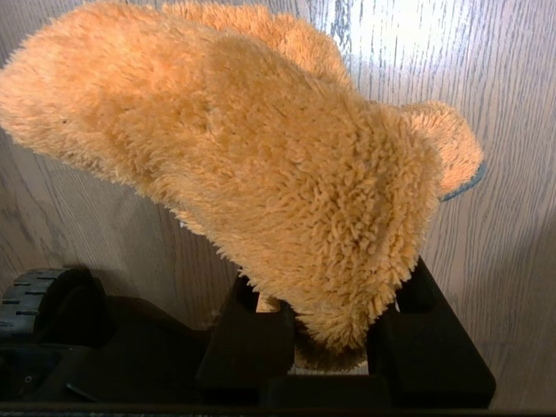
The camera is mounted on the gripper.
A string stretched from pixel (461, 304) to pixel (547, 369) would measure 20.8 centimeters.
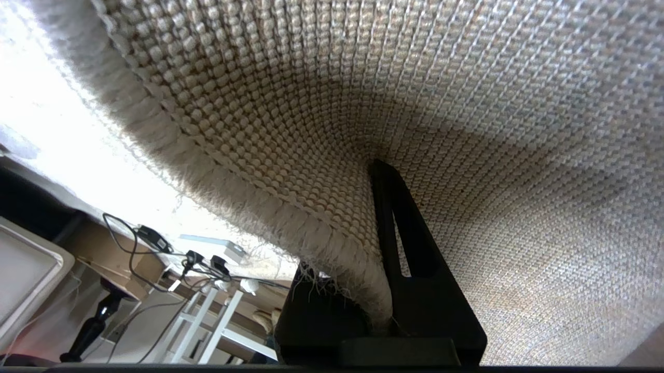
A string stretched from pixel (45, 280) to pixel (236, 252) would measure 55.0 centimeters.
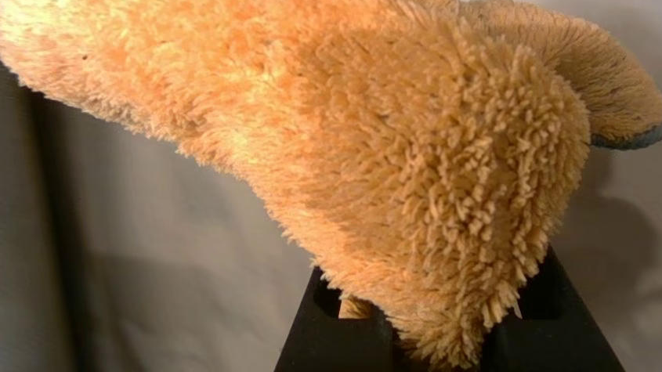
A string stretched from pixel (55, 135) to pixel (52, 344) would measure 15.5 centimeters.
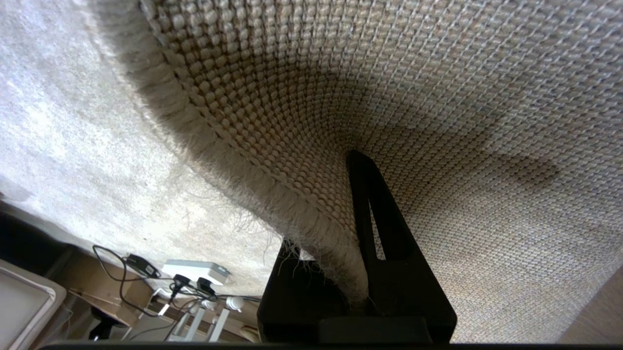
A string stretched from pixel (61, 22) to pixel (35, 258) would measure 97.0 centimeters.
